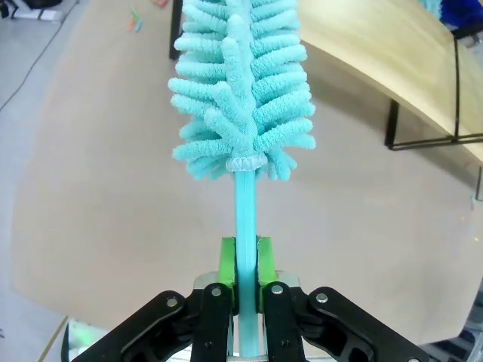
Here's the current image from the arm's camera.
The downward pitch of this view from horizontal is 76°.
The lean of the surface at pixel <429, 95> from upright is 89°.
